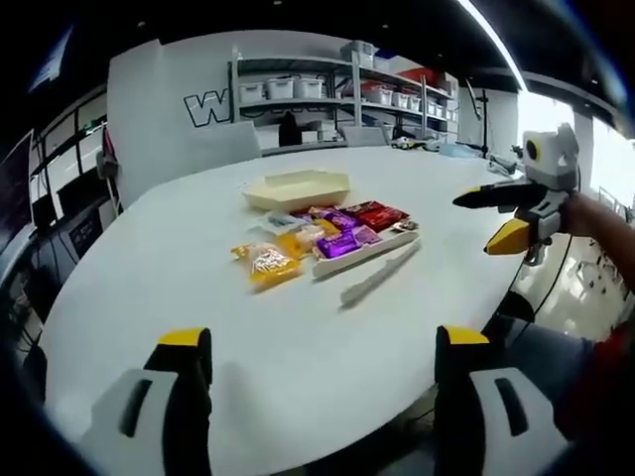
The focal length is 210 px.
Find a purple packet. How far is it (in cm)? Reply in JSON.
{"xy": [342, 243], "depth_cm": 22.5}
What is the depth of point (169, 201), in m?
0.51
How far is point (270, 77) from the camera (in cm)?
209.0
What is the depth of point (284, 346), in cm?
13.6
